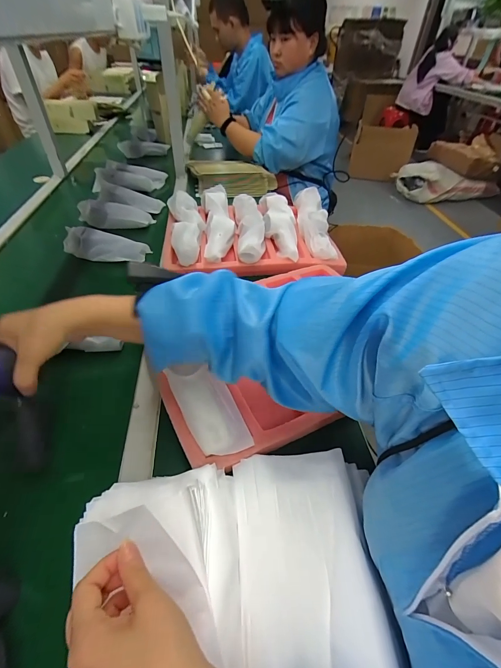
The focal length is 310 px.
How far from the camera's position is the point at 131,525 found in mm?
270

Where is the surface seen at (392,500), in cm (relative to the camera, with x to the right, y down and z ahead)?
(11.7, 13.8, 25.0)

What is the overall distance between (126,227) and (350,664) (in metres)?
0.914

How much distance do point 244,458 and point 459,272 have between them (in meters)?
0.307

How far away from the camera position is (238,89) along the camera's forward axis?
159.0 cm

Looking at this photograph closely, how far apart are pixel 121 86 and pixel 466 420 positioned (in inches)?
100.99

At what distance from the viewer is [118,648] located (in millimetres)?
193

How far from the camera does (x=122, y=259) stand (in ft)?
2.362

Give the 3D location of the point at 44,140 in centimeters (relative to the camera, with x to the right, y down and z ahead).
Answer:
(-70.1, -65.5, 107.7)

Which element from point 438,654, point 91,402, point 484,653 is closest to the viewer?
point 484,653

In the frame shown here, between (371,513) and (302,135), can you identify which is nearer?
(371,513)

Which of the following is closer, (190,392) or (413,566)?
(413,566)

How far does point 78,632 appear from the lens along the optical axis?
20.0cm

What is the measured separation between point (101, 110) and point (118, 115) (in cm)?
12.8

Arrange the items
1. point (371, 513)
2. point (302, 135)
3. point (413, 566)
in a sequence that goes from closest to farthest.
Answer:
point (413, 566) → point (371, 513) → point (302, 135)

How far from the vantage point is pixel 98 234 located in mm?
729

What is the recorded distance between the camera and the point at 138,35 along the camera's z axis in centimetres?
52.9

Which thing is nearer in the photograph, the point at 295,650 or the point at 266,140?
the point at 295,650

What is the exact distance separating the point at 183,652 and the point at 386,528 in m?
0.179

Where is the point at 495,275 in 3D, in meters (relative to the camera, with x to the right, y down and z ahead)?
(0.145, -0.034, 0.186)

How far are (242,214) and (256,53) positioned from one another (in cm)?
119.4

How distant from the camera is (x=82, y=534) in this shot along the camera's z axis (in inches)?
11.28

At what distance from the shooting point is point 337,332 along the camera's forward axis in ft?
0.863
